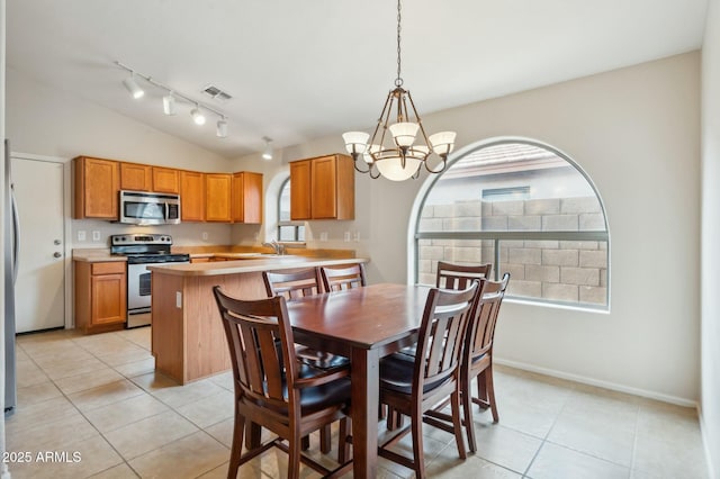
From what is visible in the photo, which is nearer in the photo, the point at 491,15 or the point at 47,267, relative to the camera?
the point at 491,15

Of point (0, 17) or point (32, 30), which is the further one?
point (32, 30)

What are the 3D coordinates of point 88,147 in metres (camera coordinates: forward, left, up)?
(4.76, 3.47, 1.17)

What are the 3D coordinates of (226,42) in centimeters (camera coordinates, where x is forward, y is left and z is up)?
(313, 112, 166)

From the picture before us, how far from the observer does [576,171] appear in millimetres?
3141

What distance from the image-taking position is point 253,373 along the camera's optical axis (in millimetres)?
1525

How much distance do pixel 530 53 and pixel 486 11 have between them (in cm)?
53

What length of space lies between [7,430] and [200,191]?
3916mm

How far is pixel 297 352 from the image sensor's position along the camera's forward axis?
2156 millimetres

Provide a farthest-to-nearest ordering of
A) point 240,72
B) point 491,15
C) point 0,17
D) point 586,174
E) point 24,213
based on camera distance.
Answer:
point 24,213 > point 240,72 > point 586,174 > point 491,15 > point 0,17

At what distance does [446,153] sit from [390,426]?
1644 mm

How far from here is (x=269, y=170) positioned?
561 centimetres

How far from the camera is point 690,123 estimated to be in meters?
2.50

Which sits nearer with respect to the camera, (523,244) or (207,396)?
(207,396)

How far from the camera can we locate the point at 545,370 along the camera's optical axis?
312cm

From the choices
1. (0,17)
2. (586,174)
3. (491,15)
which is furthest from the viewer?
(586,174)

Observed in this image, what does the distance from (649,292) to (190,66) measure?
170 inches

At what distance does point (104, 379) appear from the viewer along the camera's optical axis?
298 cm

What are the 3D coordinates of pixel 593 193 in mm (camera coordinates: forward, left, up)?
(3049, -1910, 373)

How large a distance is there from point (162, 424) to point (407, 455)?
59.2 inches

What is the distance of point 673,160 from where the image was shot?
2555 mm

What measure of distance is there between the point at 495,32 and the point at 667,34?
1.06 metres

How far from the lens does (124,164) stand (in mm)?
4805
